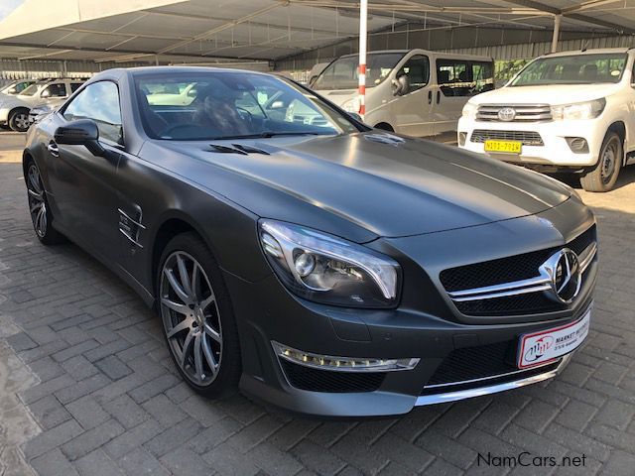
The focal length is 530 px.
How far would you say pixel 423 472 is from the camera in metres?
1.92

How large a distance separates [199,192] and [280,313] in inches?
27.4

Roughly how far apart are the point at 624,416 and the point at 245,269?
1717mm

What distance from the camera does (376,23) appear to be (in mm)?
18906

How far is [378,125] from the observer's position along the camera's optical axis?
29.0ft

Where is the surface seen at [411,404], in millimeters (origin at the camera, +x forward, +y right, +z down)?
(1819, 325, 575)

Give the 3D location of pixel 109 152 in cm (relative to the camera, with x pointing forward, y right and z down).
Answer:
(294, -116, -48)

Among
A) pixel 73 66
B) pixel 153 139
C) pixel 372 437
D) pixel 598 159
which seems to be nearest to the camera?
pixel 372 437

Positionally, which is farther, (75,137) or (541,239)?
(75,137)

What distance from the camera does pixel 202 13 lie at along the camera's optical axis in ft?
50.9

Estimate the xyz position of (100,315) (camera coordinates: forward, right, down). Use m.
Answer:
(3.21, -1.32, 0.48)

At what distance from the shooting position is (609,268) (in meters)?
3.95

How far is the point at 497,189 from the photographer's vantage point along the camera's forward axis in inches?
91.6

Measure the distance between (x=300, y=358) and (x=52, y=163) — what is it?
293 cm

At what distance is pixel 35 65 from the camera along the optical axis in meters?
27.7

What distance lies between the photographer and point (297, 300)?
1774 mm

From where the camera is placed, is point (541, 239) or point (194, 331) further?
point (194, 331)

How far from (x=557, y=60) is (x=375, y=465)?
7.21 meters

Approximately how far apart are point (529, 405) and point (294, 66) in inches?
1076

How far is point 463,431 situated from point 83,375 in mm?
1797

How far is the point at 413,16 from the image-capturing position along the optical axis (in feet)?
52.3

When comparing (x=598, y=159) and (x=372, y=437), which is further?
(x=598, y=159)

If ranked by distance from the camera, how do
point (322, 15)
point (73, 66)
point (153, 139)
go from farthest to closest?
1. point (73, 66)
2. point (322, 15)
3. point (153, 139)
